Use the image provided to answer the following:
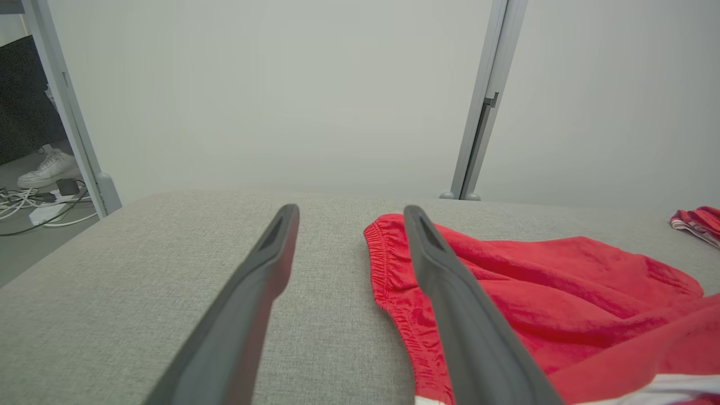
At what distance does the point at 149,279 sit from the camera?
0.26 meters

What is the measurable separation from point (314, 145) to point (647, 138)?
0.85 m

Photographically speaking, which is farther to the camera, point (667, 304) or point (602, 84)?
point (602, 84)

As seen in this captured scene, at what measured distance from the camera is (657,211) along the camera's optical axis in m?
0.77

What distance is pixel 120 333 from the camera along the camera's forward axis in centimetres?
21.2

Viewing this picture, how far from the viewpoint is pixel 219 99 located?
26.40 inches

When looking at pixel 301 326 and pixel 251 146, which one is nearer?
pixel 301 326

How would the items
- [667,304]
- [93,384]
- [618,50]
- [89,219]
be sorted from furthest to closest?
[89,219] > [618,50] > [667,304] > [93,384]

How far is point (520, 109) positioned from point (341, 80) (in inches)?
17.03

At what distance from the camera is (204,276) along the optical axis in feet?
0.89

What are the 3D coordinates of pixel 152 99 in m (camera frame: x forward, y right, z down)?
(0.676, -0.520, -0.235)

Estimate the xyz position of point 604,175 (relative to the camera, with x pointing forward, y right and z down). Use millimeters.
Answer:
(725, 657, -46)

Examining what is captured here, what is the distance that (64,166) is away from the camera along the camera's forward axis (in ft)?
3.95

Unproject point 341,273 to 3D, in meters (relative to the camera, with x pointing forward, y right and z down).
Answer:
(0.279, -0.019, 0.081)

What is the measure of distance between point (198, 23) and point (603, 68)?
3.007 feet

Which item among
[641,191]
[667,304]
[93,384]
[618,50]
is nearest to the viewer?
[93,384]

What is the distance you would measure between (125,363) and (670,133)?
1105mm

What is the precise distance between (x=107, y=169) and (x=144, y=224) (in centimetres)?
61.6

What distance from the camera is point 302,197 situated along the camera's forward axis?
0.45m

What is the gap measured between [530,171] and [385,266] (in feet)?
2.11

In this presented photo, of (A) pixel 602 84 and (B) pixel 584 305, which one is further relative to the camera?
(A) pixel 602 84

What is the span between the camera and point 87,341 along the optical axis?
204 mm

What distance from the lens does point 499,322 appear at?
0.06 m
